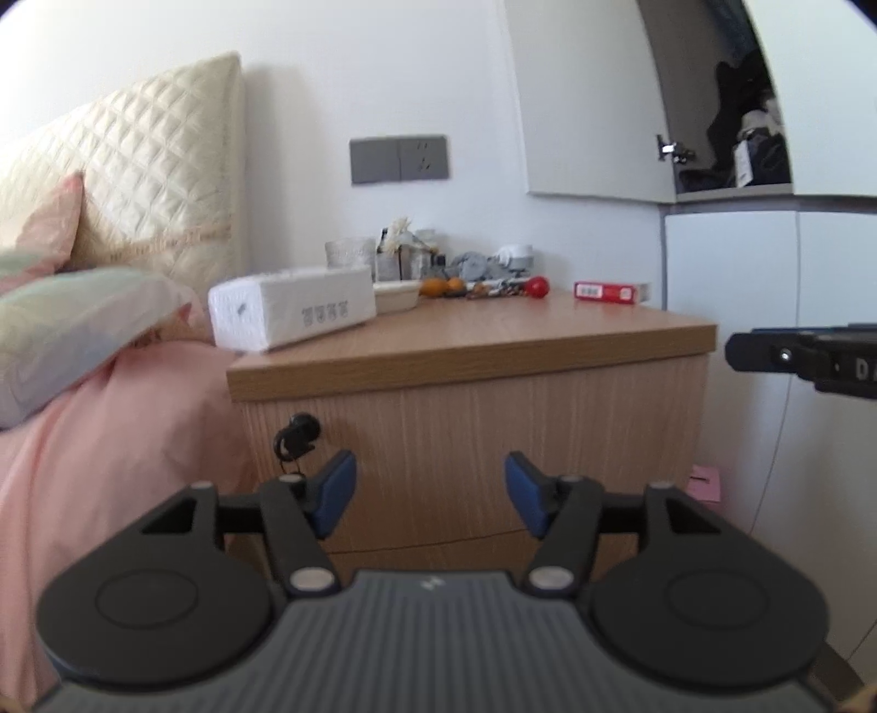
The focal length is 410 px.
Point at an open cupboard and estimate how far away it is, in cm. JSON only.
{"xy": [729, 132], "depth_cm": 63.1}
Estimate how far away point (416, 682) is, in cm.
3.8
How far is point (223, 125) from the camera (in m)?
0.501
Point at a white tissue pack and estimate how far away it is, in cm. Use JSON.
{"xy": [296, 310], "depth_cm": 31.4}
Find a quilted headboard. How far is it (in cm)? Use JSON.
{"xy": [137, 181], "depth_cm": 46.2}
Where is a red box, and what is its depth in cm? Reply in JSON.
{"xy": [611, 292], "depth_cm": 44.4}
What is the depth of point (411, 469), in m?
0.301
